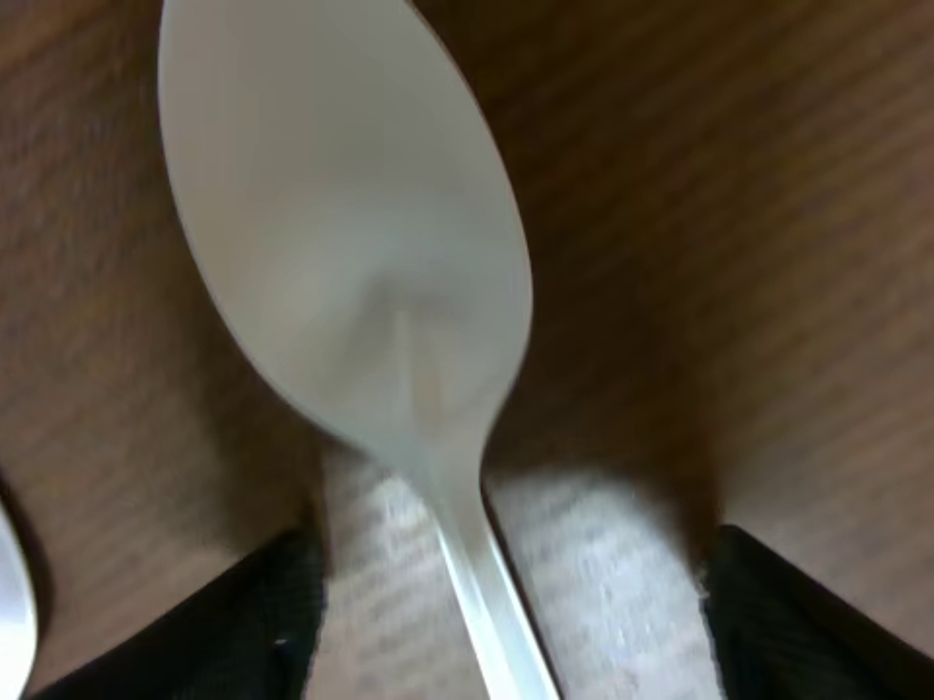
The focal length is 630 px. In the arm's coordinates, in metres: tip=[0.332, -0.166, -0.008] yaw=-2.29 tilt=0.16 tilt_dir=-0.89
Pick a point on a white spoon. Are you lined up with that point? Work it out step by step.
White spoon: at (341, 185)
Spot straight below the gripper: (500, 566)
Offset right in the image ≈ -0.020 m
Offset up in the image ≈ 0.057 m
Image right, in the arm's axes = (cos(yaw), sin(yaw)) = (cos(-2.29), sin(-2.29)) = (-0.659, -0.752)
Image up, in the arm's axes = (-sin(yaw), cos(yaw)) = (0.752, -0.659)
Move = offset right × image right + offset up × image up = -0.020 × (-0.659, -0.752) + 0.057 × (0.752, -0.659) = (0.056, -0.023) m
Goal = tip + move = (0.332, -0.166) + (0.056, -0.023) = (0.388, -0.189) m
Distance to move = √(0.056² + (-0.023)²) = 0.061 m
Lined up (within 0.02 m)? 0.061 ≥ 0.02, so no
